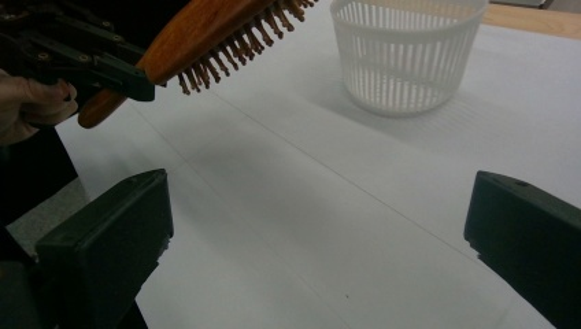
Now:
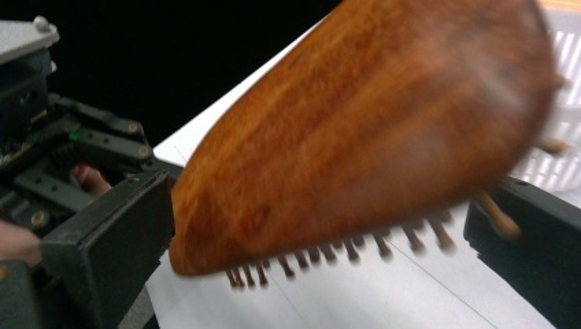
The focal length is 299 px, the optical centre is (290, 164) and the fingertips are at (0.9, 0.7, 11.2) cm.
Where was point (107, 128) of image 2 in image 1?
[86, 19]
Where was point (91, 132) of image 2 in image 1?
[73, 19]
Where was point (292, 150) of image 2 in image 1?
out of view
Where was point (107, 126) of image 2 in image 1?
[86, 19]
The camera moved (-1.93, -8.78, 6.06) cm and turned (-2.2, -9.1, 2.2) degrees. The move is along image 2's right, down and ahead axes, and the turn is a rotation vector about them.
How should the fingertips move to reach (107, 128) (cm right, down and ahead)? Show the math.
Same point in image 1: (86, 19)
Lens distortion: small
Without the rotation = (86, 19) rotated by (2.2, 9.1, -2.2) degrees = (141, 25)
Disparity in y = 25 − 128 = -103 px
Pixels from centre = 25 − 164 = -139 px
Depth = (focal length × move down − pixels from centre × move ahead) ÷ disparity = (299 × (-8.78) − (-139) × 6.06) ÷ (-103) = (-2625.22 − (-842.34)) ÷ (-103) = -1782.88 ÷ (-103) = 17.3 cm
Right of the camera = (x − centre x) × depth ÷ focal length = (107 − 290) × 17.3 ÷ 299 = -10.6 cm
Down from the camera = (y − centre y) × depth ÷ focal length = (128 − 164) × 17.3 ÷ 299 = -2.1 cm
From the fingertips = (right, down, depth) − fingertips = (-10.6, -2.1, 17.3) − (0.9, 0.7, 11.2) = (-11.5, -2.8, 6.1) cm
Is that point where the fingertips would close? no
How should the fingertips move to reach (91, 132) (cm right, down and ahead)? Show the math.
Same point in image 1: (73, 19)
Lens distortion: small
Without the rotation = (73, 19) rotated by (2.2, 9.1, -2.2) degrees = (130, 26)
Disparity in y = 26 − 132 = -106 px
Pixels from centre = 26 − 164 = -138 px
Depth = (focal length × move down − pixels from centre × move ahead) ÷ disparity = (299 × (-8.78) − (-138) × 6.06) ÷ (-106) = (-2625.22 − (-836.28)) ÷ (-106) = -1788.94 ÷ (-106) = 16.9 cm
Right of the camera ≈ -11.4 cm
Down from the camera ≈ -1.8 cm
From the fingertips = (right, down, depth) − fingertips = (-11.4, -1.8, 16.9) − (0.9, 0.7, 11.2) = (-12.3, -2.5, 5.7) cm
Is that point where the fingertips would close? no
